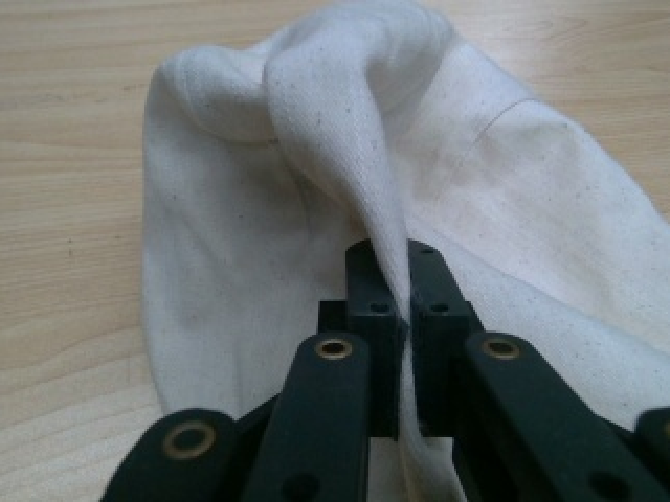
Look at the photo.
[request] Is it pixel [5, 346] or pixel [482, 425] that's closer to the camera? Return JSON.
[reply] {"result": "pixel [482, 425]"}
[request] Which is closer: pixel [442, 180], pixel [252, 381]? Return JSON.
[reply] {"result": "pixel [252, 381]"}
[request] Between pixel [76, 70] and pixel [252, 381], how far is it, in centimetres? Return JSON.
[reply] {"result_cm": 20.0}
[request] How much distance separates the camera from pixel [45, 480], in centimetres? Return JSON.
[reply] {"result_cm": 14.3}
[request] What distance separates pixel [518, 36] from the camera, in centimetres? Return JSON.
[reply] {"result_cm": 27.8}
